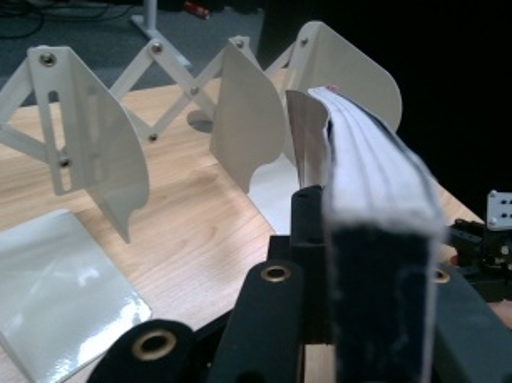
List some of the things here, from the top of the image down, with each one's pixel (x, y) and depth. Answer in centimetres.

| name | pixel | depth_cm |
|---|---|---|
| white metal expandable bookend | [161, 52] | 29.1 |
| white metal expandable bookend | [320, 56] | 38.3 |
| white metal expandable bookend | [250, 129] | 33.7 |

